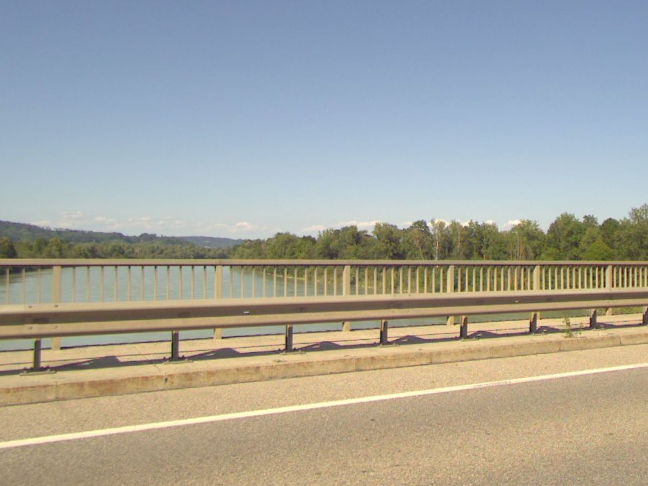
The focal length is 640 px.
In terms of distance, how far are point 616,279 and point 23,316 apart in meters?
10.3

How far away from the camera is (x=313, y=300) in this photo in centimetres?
734

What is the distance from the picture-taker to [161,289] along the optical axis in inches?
312

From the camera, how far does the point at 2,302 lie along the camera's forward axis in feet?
19.2

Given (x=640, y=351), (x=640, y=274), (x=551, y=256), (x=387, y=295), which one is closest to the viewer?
(x=387, y=295)

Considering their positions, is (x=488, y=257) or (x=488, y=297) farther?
(x=488, y=257)

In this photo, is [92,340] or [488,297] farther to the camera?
[488,297]

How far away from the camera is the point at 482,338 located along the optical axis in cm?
841

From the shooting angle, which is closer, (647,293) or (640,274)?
(647,293)

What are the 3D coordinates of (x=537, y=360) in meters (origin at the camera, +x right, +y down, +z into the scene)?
(2.61, 1.38, 7.60)

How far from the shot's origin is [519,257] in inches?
423

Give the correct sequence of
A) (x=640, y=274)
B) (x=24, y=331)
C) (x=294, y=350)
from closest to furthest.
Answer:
(x=24, y=331) → (x=294, y=350) → (x=640, y=274)

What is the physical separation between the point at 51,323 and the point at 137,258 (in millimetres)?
1891

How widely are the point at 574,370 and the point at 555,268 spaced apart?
169 inches

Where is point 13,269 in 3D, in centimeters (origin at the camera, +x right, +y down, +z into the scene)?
(-342, 28, 726)

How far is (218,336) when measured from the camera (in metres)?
8.09

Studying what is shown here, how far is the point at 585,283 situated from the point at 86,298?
6.99 m

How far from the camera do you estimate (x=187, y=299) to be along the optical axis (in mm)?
6617

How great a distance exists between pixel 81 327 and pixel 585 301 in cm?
707

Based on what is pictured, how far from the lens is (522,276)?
1085 cm

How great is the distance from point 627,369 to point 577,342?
5.63 ft

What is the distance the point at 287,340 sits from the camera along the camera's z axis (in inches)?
299

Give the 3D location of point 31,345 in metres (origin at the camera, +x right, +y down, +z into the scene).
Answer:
(-2.80, 0.95, 6.30)
